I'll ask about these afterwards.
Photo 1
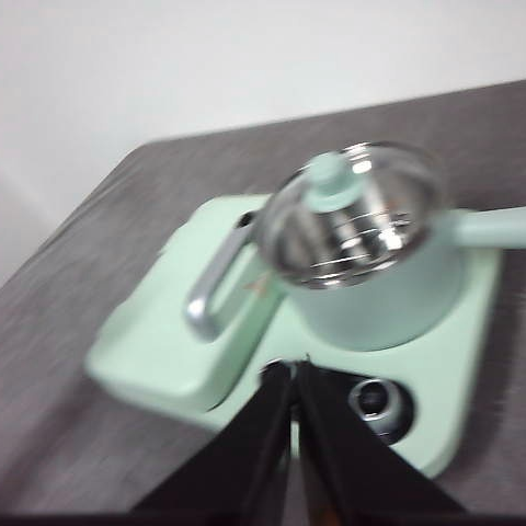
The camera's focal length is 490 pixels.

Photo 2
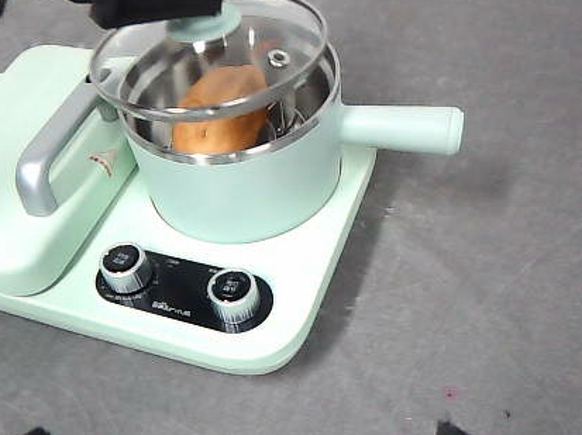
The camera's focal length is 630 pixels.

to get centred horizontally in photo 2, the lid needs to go right.
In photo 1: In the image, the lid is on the right.
